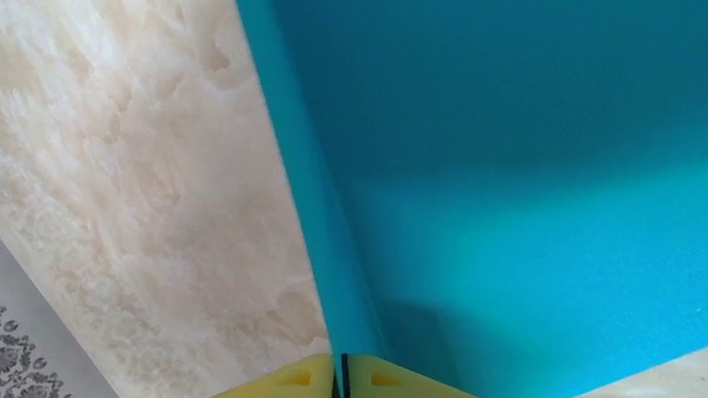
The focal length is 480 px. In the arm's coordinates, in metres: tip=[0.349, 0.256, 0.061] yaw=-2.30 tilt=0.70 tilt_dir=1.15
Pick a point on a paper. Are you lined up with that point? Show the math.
Paper: at (499, 142)
Spot straight below the gripper: (455, 248)
Gap right in the picture ≈ 0.003 m
Gap up in the picture ≈ 0.030 m
Picture right, in the arm's axes = (cos(yaw), sin(yaw)) = (cos(-2.30), sin(-2.30)) = (-0.666, -0.746)
Picture up, in the arm's axes = (-sin(yaw), cos(yaw)) = (0.746, -0.666)
Move = gap right · picture right + gap up · picture up = 0.003 · (-0.666, -0.746) + 0.030 · (0.746, -0.666) = (0.020, -0.022) m
Target = tip + move = (0.349, 0.256) + (0.020, -0.022) = (0.369, 0.234) m
Distance to move = √(0.020² + (-0.022)²) = 0.030 m
Lined up (within 0.02 m)? 0.030 ≥ 0.02, so no
